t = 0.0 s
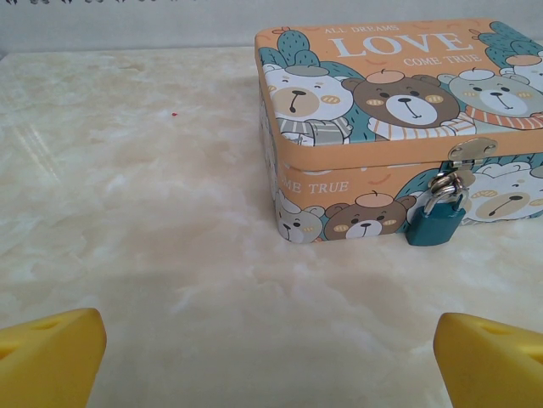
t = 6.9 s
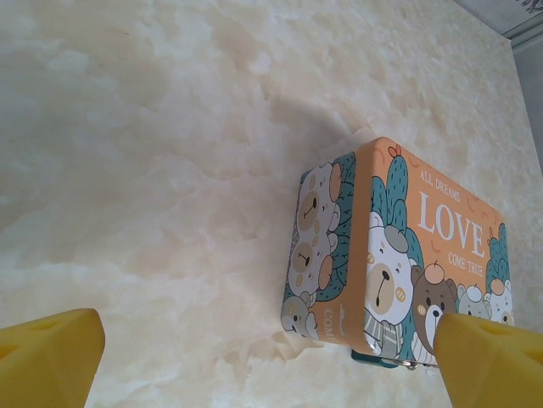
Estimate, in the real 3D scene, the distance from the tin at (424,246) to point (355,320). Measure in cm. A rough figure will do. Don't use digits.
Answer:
seven centimetres
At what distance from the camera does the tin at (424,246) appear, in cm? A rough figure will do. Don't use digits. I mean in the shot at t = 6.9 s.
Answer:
twenty-one centimetres
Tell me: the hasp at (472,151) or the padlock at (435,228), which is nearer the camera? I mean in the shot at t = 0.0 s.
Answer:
the hasp
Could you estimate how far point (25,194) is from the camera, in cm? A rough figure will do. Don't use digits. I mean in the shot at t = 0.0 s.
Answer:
twenty-two centimetres
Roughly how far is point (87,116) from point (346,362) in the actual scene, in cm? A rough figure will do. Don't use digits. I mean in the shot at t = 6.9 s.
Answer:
twenty-four centimetres
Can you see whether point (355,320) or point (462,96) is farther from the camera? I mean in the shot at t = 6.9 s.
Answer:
point (462,96)
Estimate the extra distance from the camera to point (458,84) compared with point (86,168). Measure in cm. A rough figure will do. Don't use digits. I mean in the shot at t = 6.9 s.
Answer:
twenty-nine centimetres
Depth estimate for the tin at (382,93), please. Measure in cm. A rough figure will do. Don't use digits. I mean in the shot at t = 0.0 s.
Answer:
sixteen centimetres
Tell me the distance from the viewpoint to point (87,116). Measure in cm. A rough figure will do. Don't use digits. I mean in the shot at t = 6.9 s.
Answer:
eighteen centimetres
